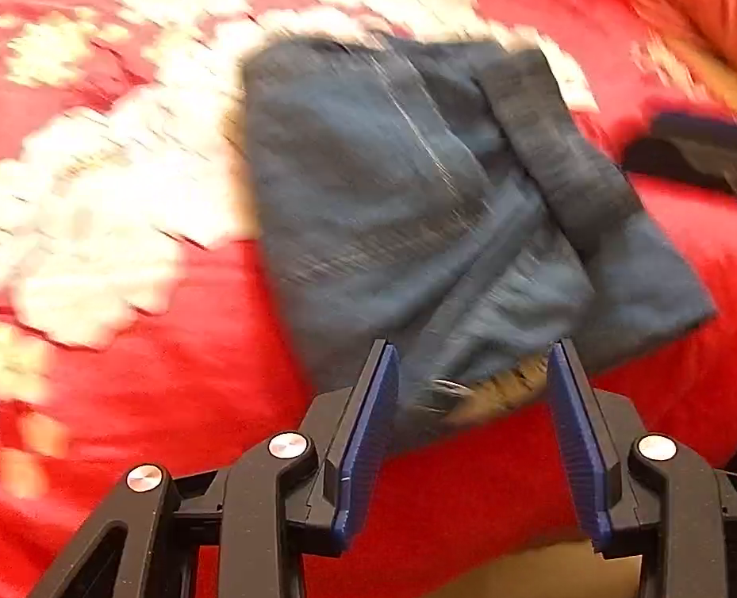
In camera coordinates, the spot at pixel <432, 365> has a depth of 14 cm.
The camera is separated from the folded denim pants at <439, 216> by 16 cm.
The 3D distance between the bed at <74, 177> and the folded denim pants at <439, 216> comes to 15 cm.
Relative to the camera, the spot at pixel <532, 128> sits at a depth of 17 cm.
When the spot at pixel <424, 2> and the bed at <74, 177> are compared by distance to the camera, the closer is the bed at <74, 177>.
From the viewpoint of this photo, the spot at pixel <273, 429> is 15 cm away.
